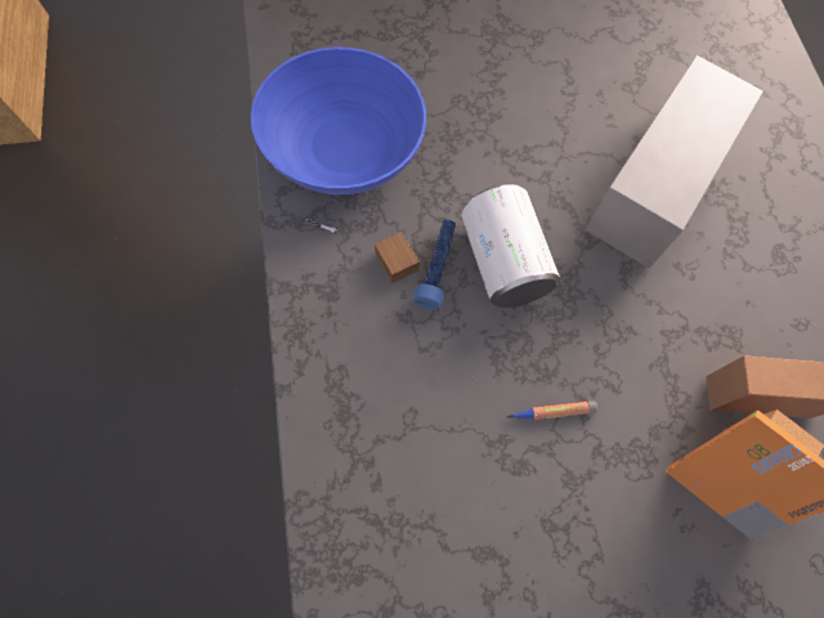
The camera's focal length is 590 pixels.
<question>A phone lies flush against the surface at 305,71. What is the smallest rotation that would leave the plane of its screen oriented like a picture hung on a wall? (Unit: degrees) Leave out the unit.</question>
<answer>24</answer>
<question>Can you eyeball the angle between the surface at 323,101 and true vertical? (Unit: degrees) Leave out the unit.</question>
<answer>55</answer>
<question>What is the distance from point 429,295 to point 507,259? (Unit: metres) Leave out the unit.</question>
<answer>0.09</answer>
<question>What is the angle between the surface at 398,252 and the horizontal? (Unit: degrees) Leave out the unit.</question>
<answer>0</answer>
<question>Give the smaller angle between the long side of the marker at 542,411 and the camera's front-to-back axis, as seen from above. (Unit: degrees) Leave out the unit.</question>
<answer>83</answer>
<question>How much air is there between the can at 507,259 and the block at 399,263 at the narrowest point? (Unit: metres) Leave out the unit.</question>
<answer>0.06</answer>
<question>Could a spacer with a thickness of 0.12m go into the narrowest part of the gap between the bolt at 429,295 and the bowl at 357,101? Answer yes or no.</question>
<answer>no</answer>
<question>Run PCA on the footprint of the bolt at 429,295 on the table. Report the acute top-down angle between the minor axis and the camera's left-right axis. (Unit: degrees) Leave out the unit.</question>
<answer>14</answer>
